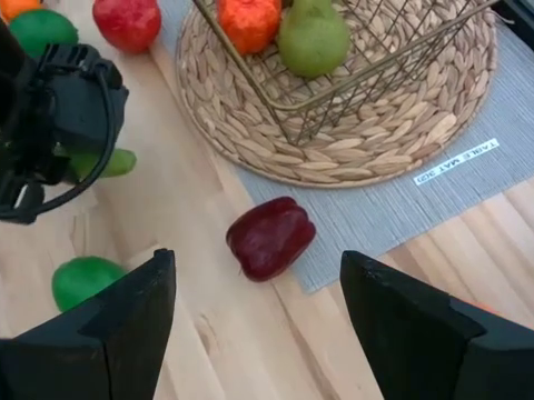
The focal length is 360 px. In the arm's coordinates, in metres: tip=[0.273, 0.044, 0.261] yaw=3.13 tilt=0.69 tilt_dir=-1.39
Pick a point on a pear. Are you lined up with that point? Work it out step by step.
Pear: pixel (315, 33)
Going straight down, the gripper lands at: (282, 302)
Error right in the image ~ 0.047 m
Error up in the image ~ 0.262 m
Image right, in the arm's axes = (cos(yaw), sin(yaw)) = (cos(3.13), sin(3.13)) = (-1.000, 0.012)
Image up, in the arm's axes = (-sin(yaw), cos(yaw)) = (-0.012, -1.000)
Move = error right * image right + error up * image up = 0.047 * (-1.000, 0.012) + 0.262 * (-0.012, -1.000) = (-0.050, -0.261) m
New position = tip + move = (0.273, 0.044) + (-0.050, -0.261) = (0.223, -0.217) m
Distance to move = sqrt((-0.050)**2 + (-0.261)**2) = 0.266 m
Lined up (within 0.02 m)? 0.266 >= 0.02, so no
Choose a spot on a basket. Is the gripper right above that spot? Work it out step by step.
Basket: pixel (404, 29)
Going straight down, the gripper lands at: (282, 302)
Error right in the image ~ 0.159 m
Error up in the image ~ 0.314 m
Image right, in the arm's axes = (cos(yaw), sin(yaw)) = (cos(3.13), sin(3.13)) = (-1.000, 0.012)
Image up, in the arm's axes = (-sin(yaw), cos(yaw)) = (-0.012, -1.000)
Move = error right * image right + error up * image up = 0.159 * (-1.000, 0.012) + 0.314 * (-0.012, -1.000) = (-0.163, -0.312) m
New position = tip + move = (0.273, 0.044) + (-0.163, -0.312) = (0.110, -0.268) m
Distance to move = sqrt((-0.163)**2 + (-0.312)**2) = 0.352 m
Lined up (within 0.02 m)? 0.352 >= 0.02, so no
